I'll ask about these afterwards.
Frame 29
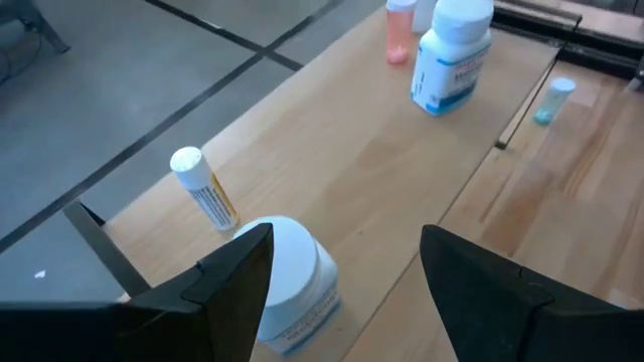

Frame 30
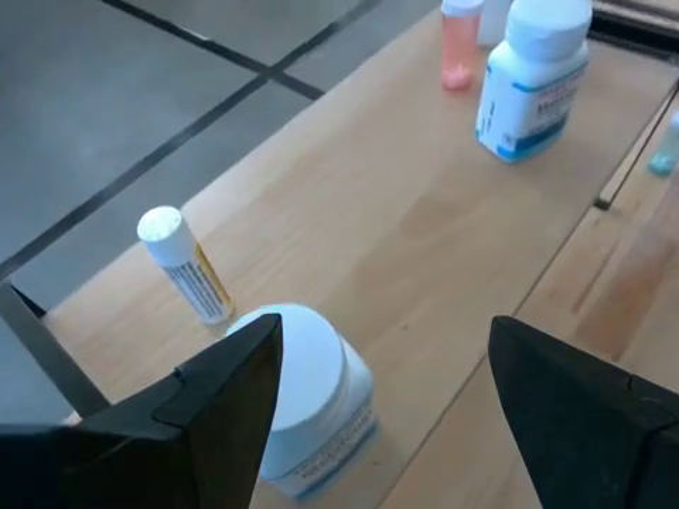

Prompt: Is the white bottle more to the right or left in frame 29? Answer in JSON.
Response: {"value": "right"}

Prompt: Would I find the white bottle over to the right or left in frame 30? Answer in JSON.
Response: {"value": "right"}

